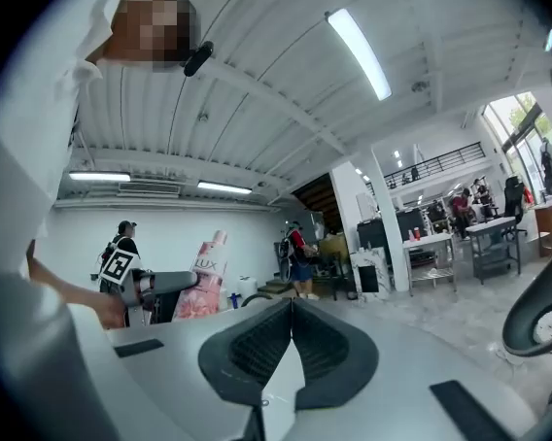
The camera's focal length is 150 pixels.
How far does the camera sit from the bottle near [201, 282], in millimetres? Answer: It's about 225 millimetres away.
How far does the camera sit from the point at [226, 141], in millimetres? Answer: It's about 2206 millimetres away.
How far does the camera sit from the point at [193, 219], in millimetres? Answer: It's about 3664 millimetres away.
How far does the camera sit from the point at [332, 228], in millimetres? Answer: It's about 4581 millimetres away.
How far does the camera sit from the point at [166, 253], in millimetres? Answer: It's about 3040 millimetres away.
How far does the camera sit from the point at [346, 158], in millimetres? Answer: It's about 2681 millimetres away.
